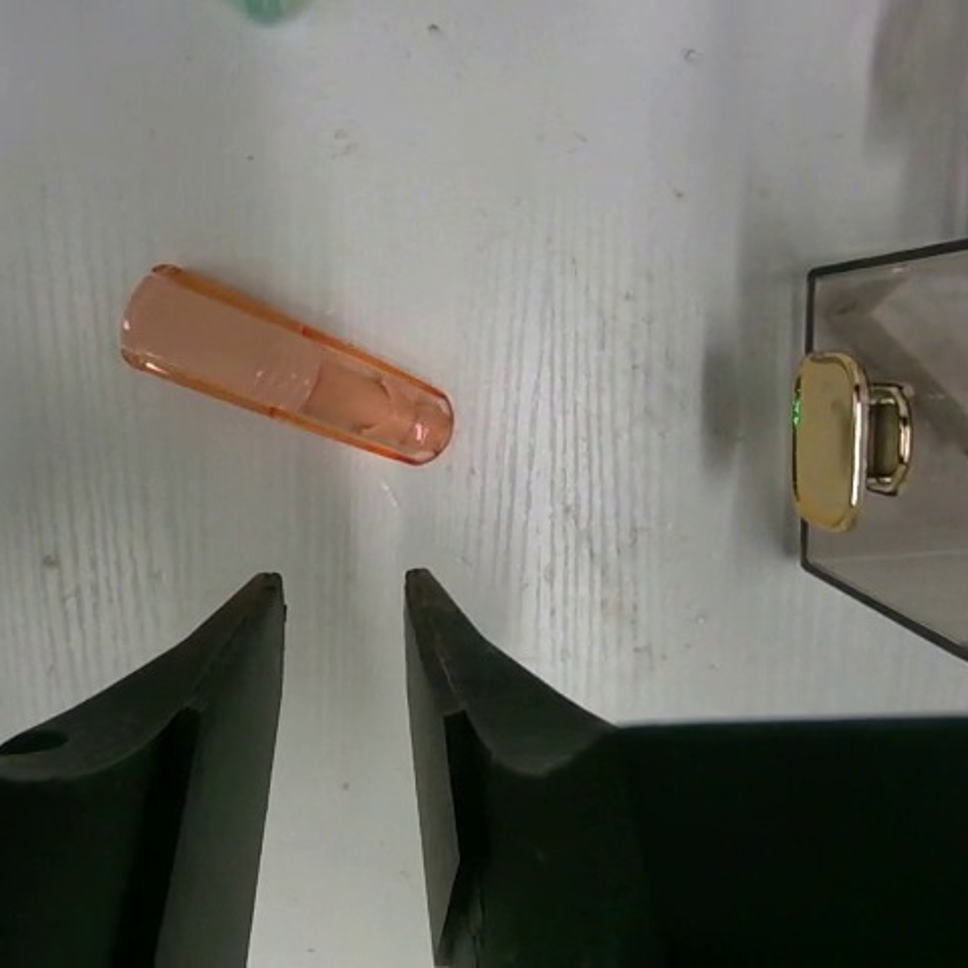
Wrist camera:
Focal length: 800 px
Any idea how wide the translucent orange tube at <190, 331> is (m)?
0.024 m

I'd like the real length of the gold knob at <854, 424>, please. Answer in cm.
3.5 cm

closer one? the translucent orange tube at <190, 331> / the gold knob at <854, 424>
the gold knob

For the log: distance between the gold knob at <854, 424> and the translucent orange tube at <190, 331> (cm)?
14.7 cm

